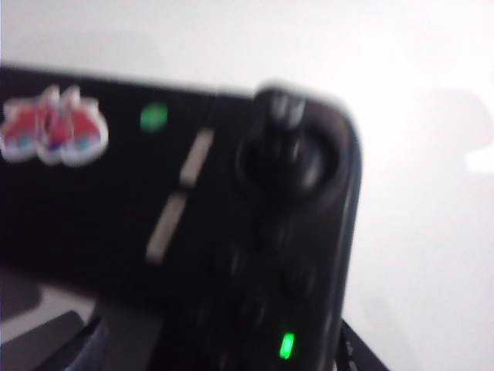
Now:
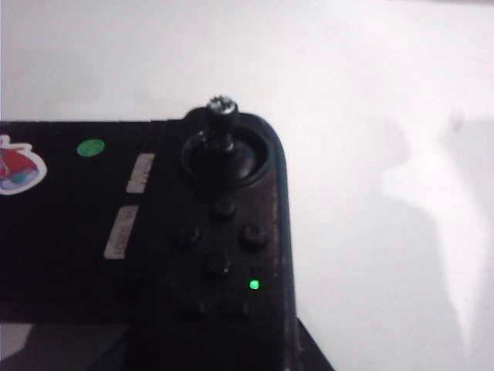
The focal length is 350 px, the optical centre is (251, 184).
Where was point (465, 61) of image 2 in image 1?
out of view
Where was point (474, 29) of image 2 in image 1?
out of view
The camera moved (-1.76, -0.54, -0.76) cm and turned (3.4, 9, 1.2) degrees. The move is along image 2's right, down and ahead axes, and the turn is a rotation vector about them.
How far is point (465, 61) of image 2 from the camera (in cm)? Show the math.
In image 1: out of view, so can't triangulate
Estimated depth: about 19.1 cm
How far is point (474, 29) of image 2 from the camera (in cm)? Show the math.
In image 1: out of view, so can't triangulate
Estimated depth: about 20.7 cm
